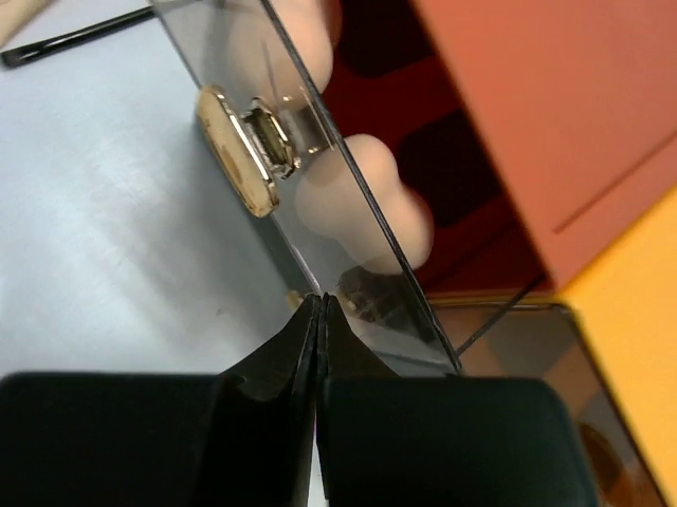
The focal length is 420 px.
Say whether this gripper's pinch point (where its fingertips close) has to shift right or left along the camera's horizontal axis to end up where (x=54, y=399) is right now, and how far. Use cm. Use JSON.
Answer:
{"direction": "left", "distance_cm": 1.6}

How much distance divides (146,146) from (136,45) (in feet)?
0.25

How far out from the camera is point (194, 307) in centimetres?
29.6

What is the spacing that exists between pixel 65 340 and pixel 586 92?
11.97 inches

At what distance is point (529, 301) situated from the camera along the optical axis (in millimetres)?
131

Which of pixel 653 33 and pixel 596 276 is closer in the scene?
pixel 596 276

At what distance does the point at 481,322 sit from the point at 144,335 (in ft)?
0.74

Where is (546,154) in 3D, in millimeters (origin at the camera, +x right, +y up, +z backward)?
(62, 32, -124)

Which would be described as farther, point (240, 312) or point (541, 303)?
point (240, 312)

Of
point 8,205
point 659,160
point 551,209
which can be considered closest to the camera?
point 551,209

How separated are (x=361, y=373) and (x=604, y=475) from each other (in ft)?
0.40

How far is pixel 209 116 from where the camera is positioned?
0.12 meters

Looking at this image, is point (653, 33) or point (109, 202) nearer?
point (653, 33)

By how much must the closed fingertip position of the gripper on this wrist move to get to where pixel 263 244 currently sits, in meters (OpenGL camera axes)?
(-0.052, 0.028, -0.173)

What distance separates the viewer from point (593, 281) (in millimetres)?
126

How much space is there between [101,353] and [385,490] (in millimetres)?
290

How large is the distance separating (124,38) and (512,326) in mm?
324

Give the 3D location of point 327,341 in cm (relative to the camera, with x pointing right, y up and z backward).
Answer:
(-0.3, -2.0, -10.0)

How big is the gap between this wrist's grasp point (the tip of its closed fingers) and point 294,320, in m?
0.03

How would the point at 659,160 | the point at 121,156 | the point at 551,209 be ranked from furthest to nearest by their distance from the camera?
the point at 121,156 → the point at 659,160 → the point at 551,209

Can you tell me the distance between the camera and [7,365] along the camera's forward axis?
0.25 meters

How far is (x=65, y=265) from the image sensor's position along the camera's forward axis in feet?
0.87

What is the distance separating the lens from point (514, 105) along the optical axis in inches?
4.74

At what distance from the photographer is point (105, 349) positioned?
0.27 m

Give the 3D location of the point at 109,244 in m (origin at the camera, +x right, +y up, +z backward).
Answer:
(-0.155, 0.010, -0.278)

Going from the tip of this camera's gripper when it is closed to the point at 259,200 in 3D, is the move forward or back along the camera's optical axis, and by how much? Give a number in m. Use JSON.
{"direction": "back", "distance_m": 0.029}

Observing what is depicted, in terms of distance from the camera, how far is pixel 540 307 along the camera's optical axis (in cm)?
12.9
